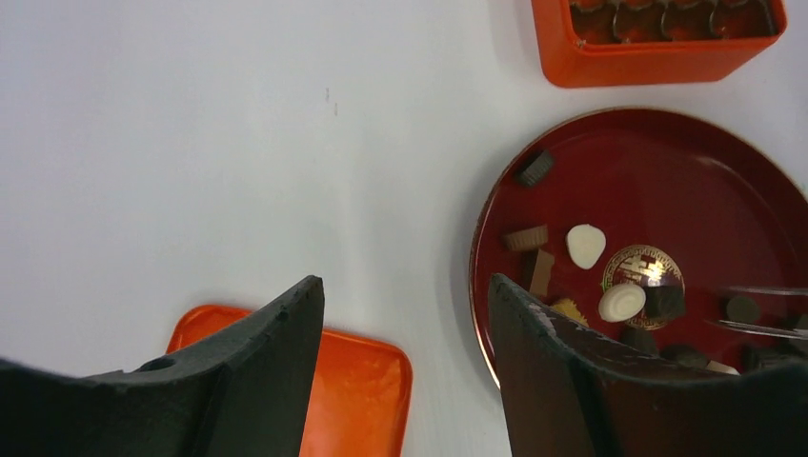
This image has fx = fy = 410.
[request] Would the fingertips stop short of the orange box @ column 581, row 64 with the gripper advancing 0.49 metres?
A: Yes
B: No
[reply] B
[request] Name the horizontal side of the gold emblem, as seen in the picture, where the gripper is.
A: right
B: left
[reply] B
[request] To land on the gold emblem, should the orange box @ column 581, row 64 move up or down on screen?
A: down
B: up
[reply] A
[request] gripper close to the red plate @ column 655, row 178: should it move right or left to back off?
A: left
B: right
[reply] A
